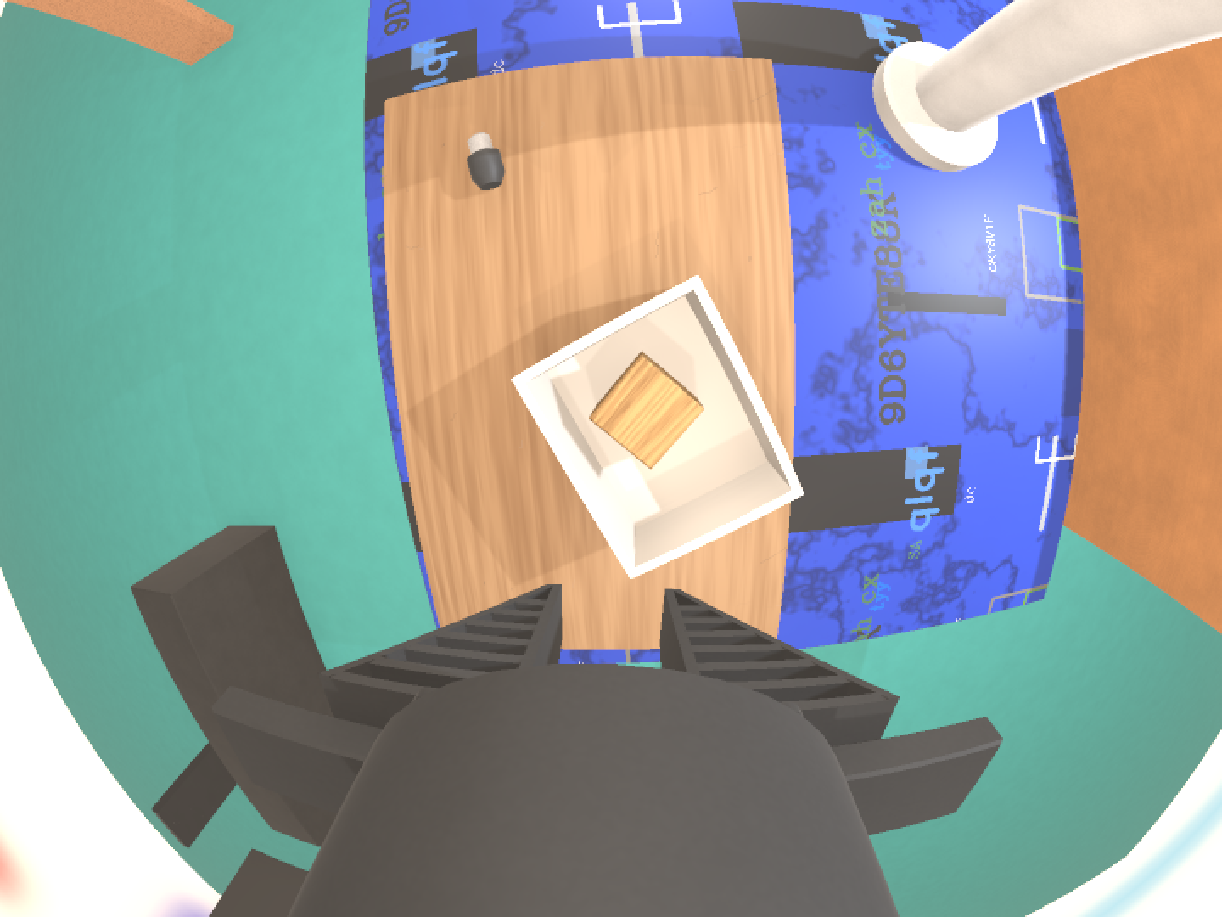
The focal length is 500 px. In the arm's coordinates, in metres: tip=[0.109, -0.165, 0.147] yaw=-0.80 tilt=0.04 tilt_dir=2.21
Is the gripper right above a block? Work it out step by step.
Block: at (647, 410)
Where the gripper would land: (632, 433)
Error right in the picture: about 0.008 m
Error up in the picture: about 0.012 m
Picture right, in the arm's axes = (cos(yaw), sin(yaw)) = (cos(-0.80), sin(-0.80)) = (0.697, -0.717)
Picture up, in the arm's axes = (-sin(yaw), cos(yaw)) = (0.717, 0.697)
Move = error right * picture right + error up * picture up = 0.008 * (0.697, -0.717) + 0.012 * (0.717, 0.697) = (0.014, 0.003) m
Target = tip + move = (0.109, -0.165) + (0.014, 0.003) = (0.123, -0.162) m
Distance to move = sqrt(0.014^2 + 0.003^2) = 0.014 m
Lined up (within 0.02 m)? 0.014 < 0.02, so yes
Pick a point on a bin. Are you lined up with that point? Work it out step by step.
Bin: at (698, 467)
Where the gripper would land: (632, 433)
Error right in the picture: about 0.039 m
Error up in the picture: about -0.028 m
Picture right, in the arm's axes = (cos(yaw), sin(yaw)) = (cos(-0.80), sin(-0.80)) = (0.697, -0.717)
Picture up, in the arm's axes = (-sin(yaw), cos(yaw)) = (0.717, 0.697)
Move = error right * picture right + error up * picture up = 0.039 * (0.697, -0.717) + (-0.028) * (0.717, 0.697) = (0.007, -0.047) m
Target = tip + move = (0.109, -0.165) + (0.007, -0.047) = (0.116, -0.212) m
Distance to move = sqrt(0.007^2 + (-0.047)^2) = 0.048 m
Lined up (within 0.02 m)? 0.048 >= 0.02, so no
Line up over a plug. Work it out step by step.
Plug: at (484, 162)
Where the gripper would land: (632, 433)
Error right in the picture: about -0.087 m
Error up in the picture: about 0.147 m
Picture right, in the arm's axes = (cos(yaw), sin(yaw)) = (cos(-0.80), sin(-0.80)) = (0.697, -0.717)
Picture up, in the arm's axes = (-sin(yaw), cos(yaw)) = (0.717, 0.697)
Move = error right * picture right + error up * picture up = -0.087 * (0.697, -0.717) + 0.147 * (0.717, 0.697) = (0.045, 0.165) m
Target = tip + move = (0.109, -0.165) + (0.045, 0.165) = (0.154, 0.000) m
Distance to move = sqrt(0.045^2 + 0.165^2) = 0.171 m
Lined up before moving (within 0.02 m)? 0.171 >= 0.02, so no
